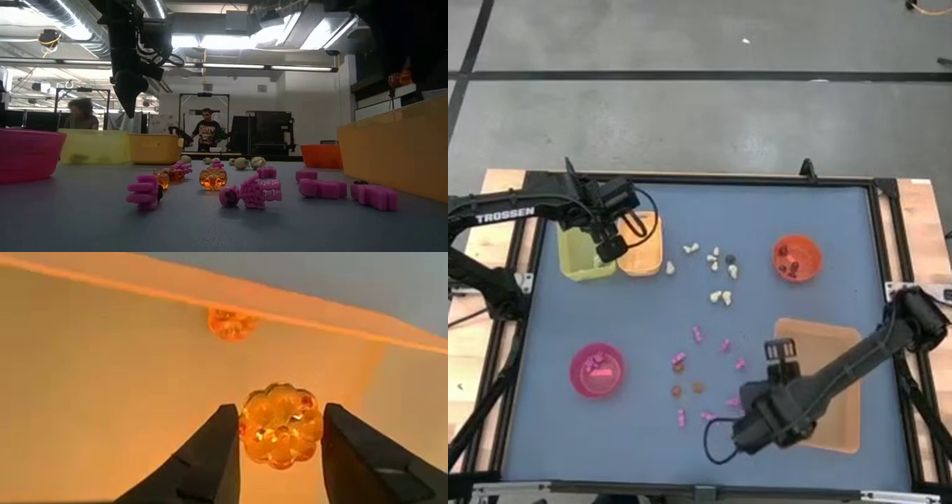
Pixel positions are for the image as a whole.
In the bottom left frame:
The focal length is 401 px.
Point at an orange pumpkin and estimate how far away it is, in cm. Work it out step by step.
Location: (281, 424)
Opposite edges: (281, 384), (281, 470)
Size in pixels = 470 − 384 = 86 px
Actual size ≈ 2.2 cm
Depth = focal length × actual size ÷ size in pixels = 401 × 2.2 ÷ 86 = 10.3 cm
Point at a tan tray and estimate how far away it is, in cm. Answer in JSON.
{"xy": [38, 372], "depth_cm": 18.1}
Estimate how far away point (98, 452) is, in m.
0.21
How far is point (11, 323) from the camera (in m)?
0.17
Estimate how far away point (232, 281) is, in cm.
18.1
